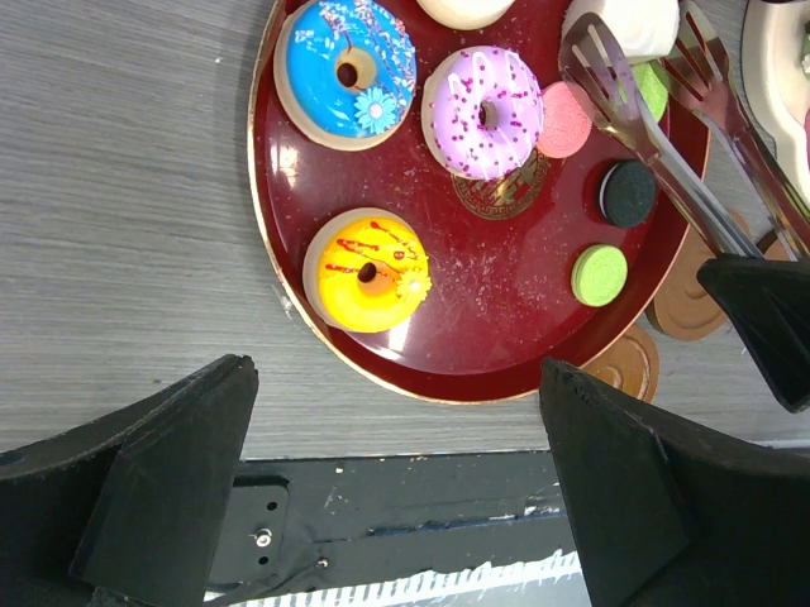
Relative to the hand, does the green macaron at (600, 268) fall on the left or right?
right
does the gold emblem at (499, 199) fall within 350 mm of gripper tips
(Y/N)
Y
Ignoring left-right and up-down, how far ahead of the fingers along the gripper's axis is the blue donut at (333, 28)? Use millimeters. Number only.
151
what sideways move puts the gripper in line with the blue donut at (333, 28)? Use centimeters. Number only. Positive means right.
-2.7
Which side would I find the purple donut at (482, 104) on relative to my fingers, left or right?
right
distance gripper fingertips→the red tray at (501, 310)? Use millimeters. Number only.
197
